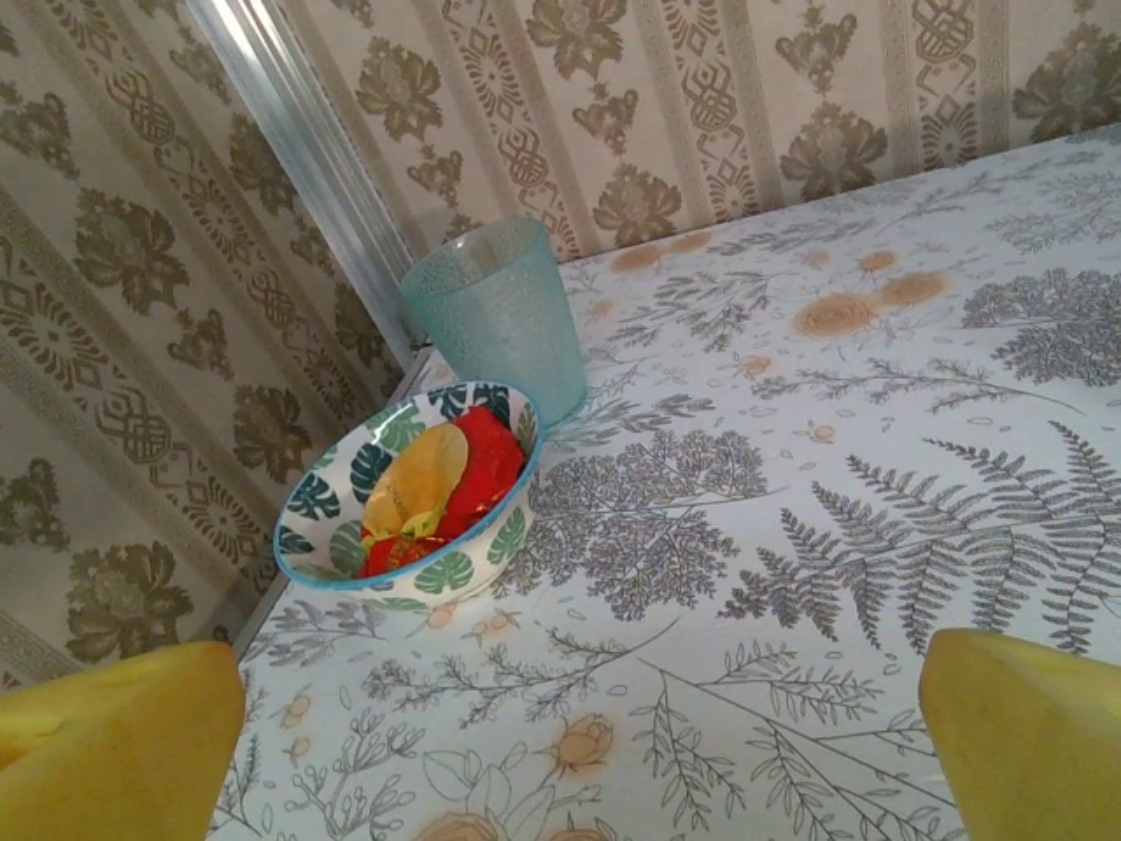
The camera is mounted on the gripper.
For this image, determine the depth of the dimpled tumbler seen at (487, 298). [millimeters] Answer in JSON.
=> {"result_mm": 311}
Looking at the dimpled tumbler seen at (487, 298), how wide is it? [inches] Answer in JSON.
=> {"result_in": 2.6}
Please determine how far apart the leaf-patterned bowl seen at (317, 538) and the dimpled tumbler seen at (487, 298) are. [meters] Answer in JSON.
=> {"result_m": 0.130}
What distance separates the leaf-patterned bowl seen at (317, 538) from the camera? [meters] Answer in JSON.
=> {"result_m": 0.297}
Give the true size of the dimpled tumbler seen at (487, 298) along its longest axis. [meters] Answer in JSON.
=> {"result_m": 0.114}
